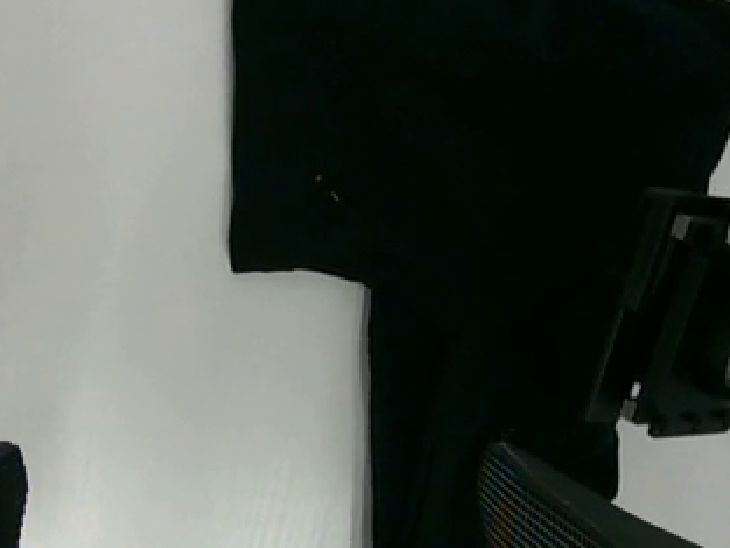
### How much more distant from the viewpoint is the spot at [500, 378] than the spot at [5, 395], in cm? Just the number.
9.6

### Can you estimate how far the spot at [500, 378] is from the spot at [397, 521], in cm? Just the number.
8.7

### Quick one: depth of the spot at [108, 17], in cm? Just the number.
40.4

### Q: distance between the spot at [5, 395] and the spot at [108, 17], in cm? Just the number.
17.1

### The spot at [535, 141] or the spot at [656, 222], which one's closer?
spot at [656, 222]

### what is distance of the spot at [416, 101] to the camera
Measure in cm. Just the number.
45.8

